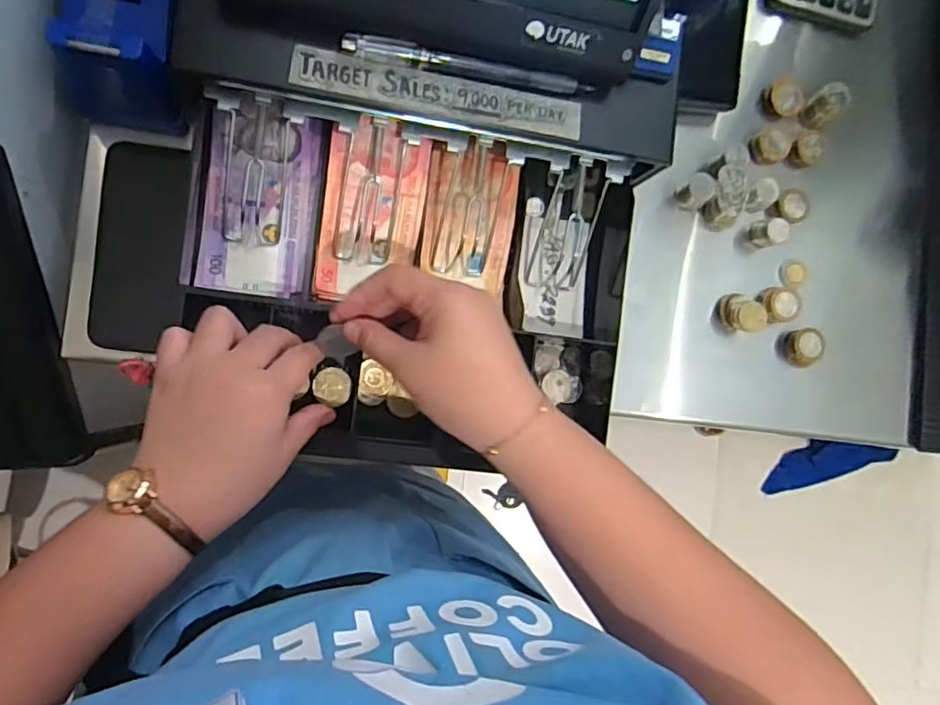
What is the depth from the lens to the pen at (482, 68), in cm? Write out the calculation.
Edges: (341, 40), (591, 92)
Real span parallel to the image plane ≈ 16.1 cm
Apparent span = sqrt((591 - 341)^2 + (92 - 40)^2) = 255 px
Focal length ≈ 600 px
Depth = focal length * real span / apparent span = 600 * 16.1 / 255 = 37.9 cm
